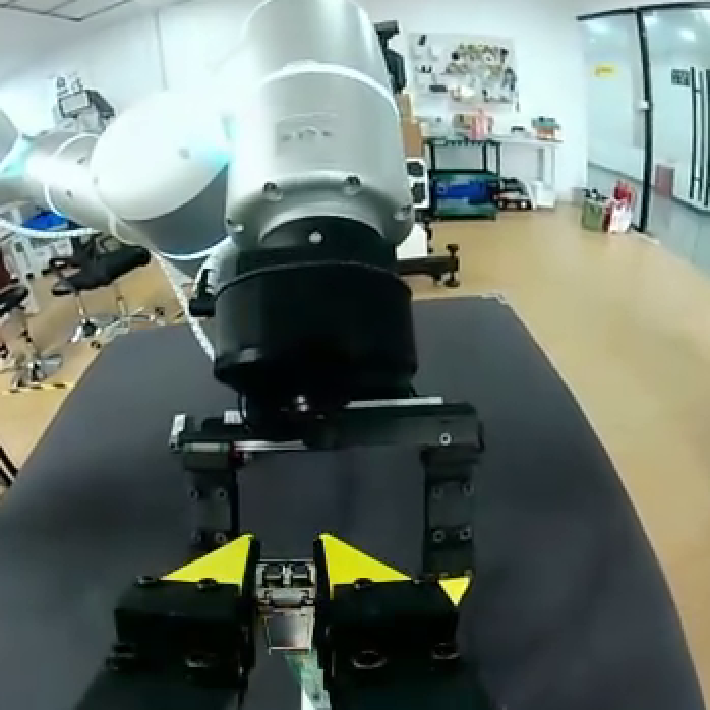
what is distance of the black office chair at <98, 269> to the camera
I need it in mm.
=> 1915
